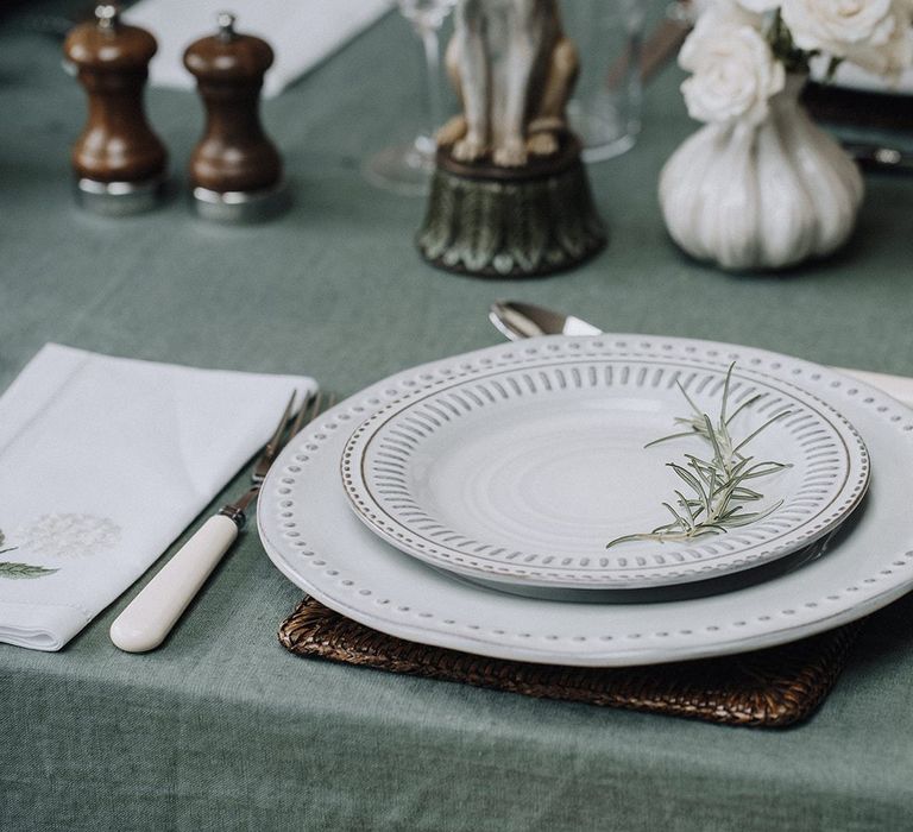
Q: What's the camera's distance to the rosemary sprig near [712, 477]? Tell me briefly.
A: Around 848 millimetres.
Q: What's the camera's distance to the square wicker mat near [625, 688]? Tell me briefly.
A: Around 789 millimetres.
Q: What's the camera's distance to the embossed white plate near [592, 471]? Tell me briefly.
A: Around 888 millimetres.
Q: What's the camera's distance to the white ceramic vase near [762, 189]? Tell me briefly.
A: Around 1174 millimetres.
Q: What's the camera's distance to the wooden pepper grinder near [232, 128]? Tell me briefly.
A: Around 1301 millimetres.
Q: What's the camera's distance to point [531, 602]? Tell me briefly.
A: Around 786 millimetres.
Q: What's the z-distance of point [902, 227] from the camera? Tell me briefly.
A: 1281 millimetres, roughly.
